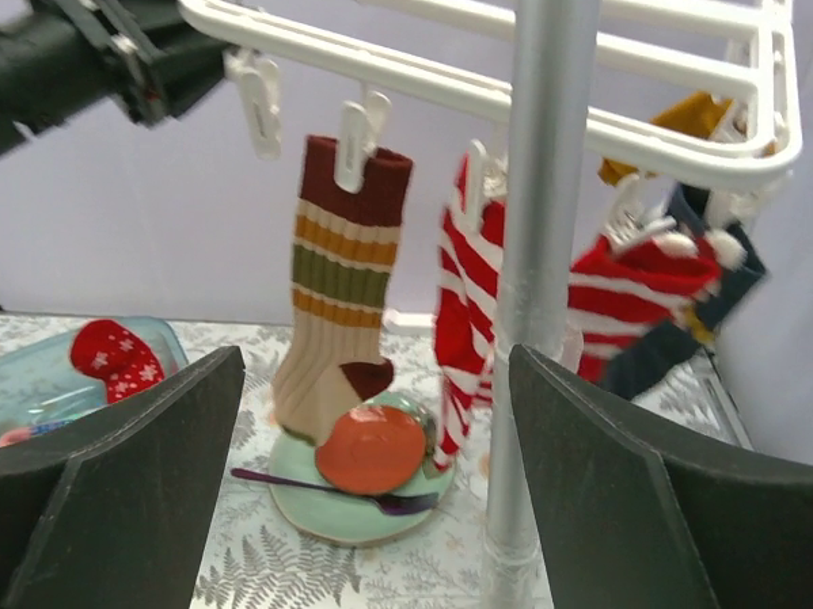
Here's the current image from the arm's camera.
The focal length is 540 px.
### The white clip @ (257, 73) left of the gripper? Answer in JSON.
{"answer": true}

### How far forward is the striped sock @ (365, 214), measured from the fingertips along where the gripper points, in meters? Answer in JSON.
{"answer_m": 0.130}

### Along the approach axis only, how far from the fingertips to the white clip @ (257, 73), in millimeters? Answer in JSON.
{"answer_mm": 197}

